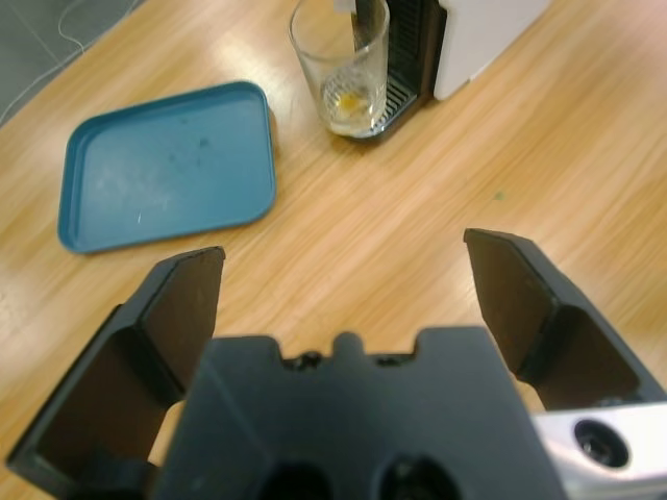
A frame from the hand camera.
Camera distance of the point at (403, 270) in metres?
0.278
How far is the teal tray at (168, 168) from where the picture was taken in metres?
0.336
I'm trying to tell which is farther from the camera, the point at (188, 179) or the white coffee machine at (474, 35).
point at (188, 179)
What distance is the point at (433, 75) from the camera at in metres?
0.278
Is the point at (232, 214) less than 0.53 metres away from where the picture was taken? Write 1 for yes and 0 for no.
1
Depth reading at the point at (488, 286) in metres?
0.101
